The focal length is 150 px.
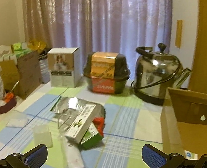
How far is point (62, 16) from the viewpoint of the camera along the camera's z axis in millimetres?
1588

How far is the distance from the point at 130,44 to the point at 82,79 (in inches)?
37.28

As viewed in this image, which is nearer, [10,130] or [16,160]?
[16,160]

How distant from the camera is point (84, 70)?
2.202ft

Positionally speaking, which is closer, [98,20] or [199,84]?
[199,84]

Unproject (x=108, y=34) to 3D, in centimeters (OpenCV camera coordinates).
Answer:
(6.0, -53.7, 157.6)

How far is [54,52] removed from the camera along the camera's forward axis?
2.193ft

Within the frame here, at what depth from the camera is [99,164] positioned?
33.5cm

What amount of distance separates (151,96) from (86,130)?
32.8 centimetres

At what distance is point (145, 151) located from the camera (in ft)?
0.379

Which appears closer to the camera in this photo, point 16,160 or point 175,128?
point 16,160

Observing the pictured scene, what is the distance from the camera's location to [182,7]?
89.8 cm

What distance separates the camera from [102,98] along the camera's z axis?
64.3 cm

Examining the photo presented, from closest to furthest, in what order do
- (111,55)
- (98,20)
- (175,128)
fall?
(175,128) < (111,55) < (98,20)

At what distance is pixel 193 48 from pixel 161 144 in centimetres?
58.3

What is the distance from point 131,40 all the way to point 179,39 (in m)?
0.636

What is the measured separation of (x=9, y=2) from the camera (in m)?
1.542

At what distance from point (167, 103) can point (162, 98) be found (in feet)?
0.559

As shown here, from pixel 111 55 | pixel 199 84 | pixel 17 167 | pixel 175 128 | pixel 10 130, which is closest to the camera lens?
pixel 17 167

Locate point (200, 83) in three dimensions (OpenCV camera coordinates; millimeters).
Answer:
(550, -27, 724)

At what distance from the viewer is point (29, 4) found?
64.91 inches

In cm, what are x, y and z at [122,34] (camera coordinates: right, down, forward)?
(21.2, -54.2, 157.3)

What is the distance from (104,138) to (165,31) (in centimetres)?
136.1
